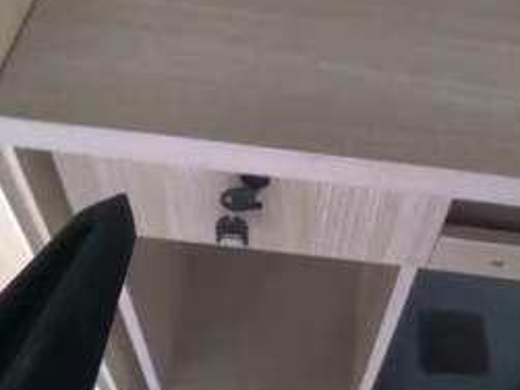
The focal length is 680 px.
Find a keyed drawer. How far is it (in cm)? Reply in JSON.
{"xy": [328, 220], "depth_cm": 53.4}
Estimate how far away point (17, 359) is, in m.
0.090
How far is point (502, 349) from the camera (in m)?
1.203
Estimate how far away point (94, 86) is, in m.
0.461
